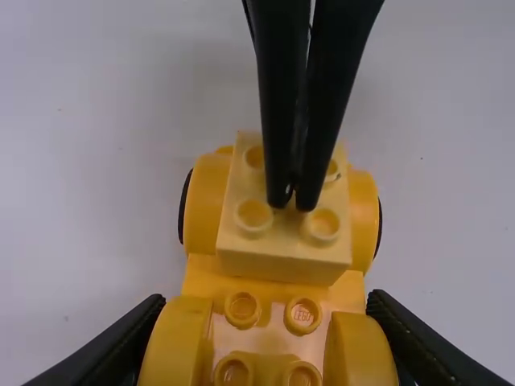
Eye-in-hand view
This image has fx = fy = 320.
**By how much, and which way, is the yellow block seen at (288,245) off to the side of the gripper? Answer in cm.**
right by 0.5

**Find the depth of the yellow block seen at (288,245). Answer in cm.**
7.5

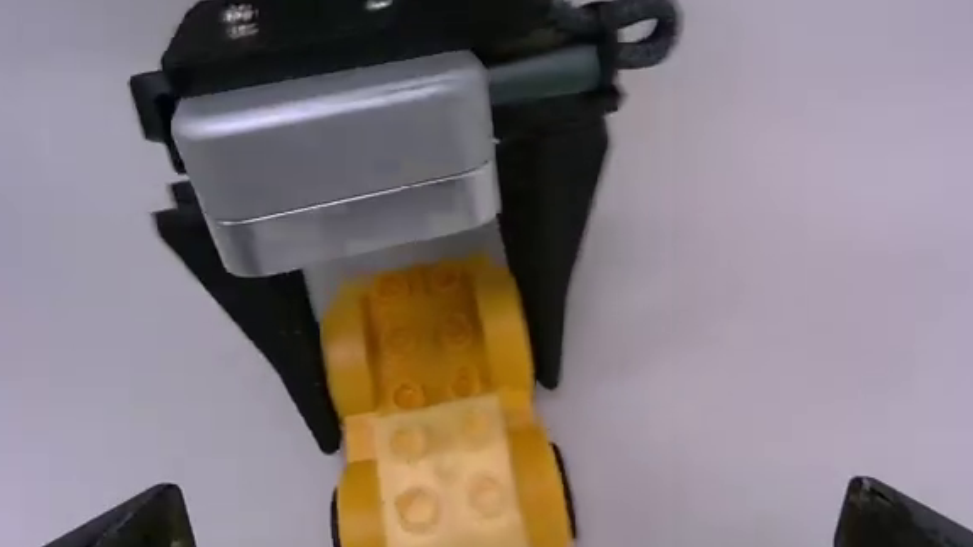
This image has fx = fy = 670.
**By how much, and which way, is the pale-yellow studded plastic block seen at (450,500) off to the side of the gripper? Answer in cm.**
left by 1.5

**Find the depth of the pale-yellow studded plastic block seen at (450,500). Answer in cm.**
15.3

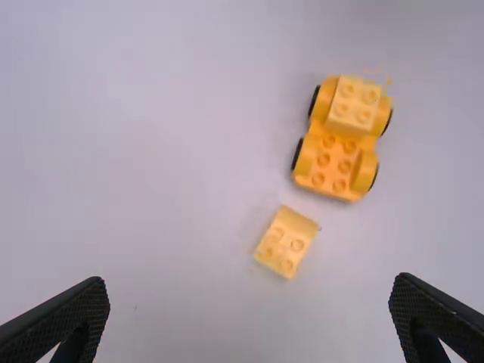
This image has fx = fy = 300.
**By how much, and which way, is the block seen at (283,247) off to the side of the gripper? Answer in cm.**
right by 2.4

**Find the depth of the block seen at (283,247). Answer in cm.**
20.6

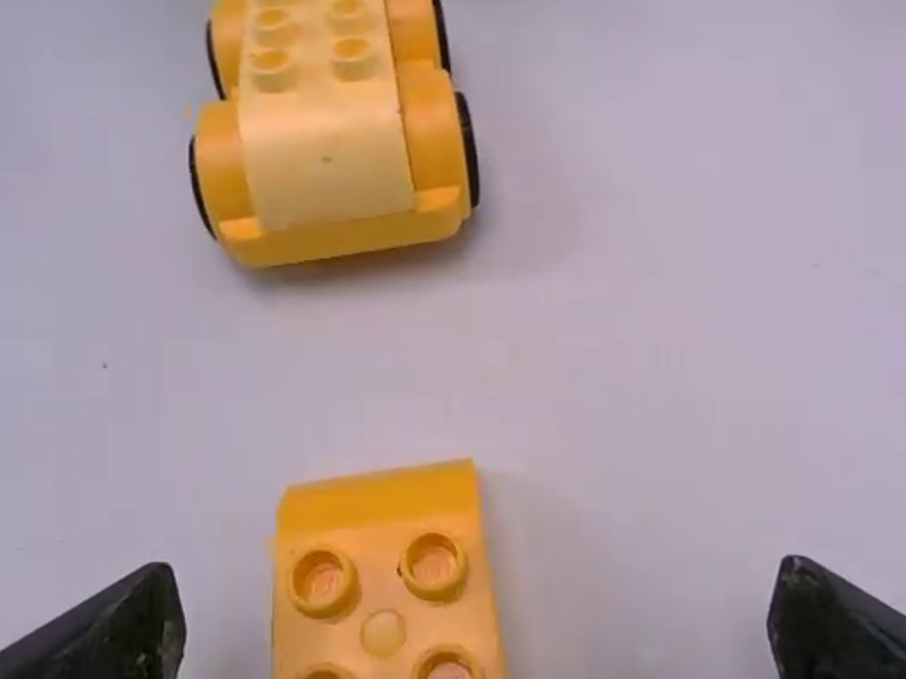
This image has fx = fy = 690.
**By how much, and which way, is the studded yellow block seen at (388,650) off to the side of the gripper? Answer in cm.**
left by 1.2

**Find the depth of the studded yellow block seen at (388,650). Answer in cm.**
9.1

